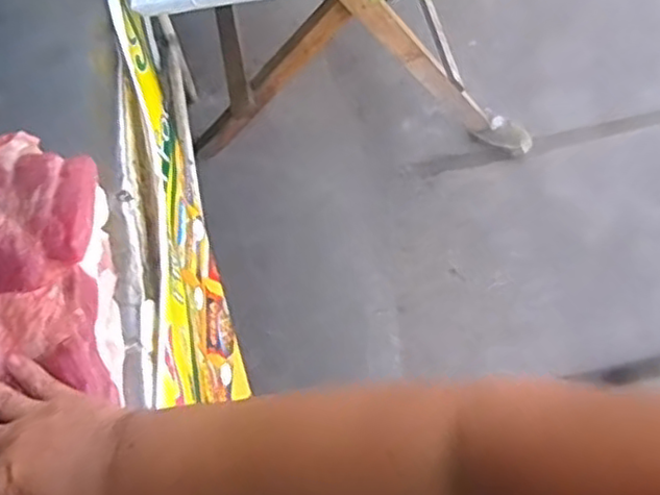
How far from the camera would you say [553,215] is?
1446 millimetres

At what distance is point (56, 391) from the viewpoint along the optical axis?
517mm

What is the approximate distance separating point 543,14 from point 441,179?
52.2cm

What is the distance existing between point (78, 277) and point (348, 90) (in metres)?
1.080

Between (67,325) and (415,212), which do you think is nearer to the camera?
(67,325)

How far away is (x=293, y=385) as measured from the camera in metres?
1.308

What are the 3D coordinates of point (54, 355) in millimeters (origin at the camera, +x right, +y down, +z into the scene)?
(-202, 75, 534)

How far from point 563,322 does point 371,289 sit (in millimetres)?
383

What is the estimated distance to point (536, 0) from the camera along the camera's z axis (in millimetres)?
1584

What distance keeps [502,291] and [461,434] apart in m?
1.090

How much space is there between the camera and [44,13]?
688 millimetres

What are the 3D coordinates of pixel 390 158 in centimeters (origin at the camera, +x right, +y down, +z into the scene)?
(13.6, -20.3, 149.3)

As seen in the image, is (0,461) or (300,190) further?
(300,190)

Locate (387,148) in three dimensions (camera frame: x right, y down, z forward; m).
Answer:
(0.130, -0.227, 1.500)

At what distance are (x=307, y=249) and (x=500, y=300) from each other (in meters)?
0.398

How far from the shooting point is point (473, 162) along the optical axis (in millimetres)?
1486

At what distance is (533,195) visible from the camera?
4.799 ft

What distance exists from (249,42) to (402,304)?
693 millimetres

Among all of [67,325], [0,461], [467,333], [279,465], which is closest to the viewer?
[279,465]

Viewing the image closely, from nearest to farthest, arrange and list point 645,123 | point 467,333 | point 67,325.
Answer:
point 67,325
point 467,333
point 645,123

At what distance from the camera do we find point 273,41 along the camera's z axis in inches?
60.74

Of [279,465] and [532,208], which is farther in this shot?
[532,208]

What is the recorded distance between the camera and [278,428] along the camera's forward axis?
1.267 feet
